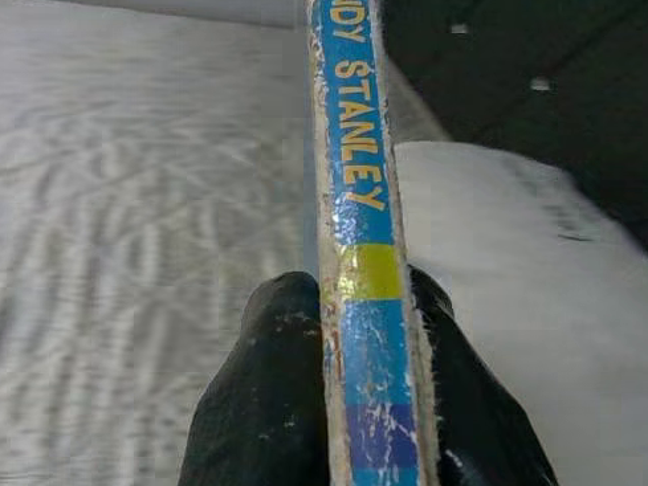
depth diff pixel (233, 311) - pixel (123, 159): -17.8 centimeters
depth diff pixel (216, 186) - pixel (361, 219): 65.1 centimeters
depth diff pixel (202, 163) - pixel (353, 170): 68.3 centimeters
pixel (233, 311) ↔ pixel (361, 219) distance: 49.6 centimeters
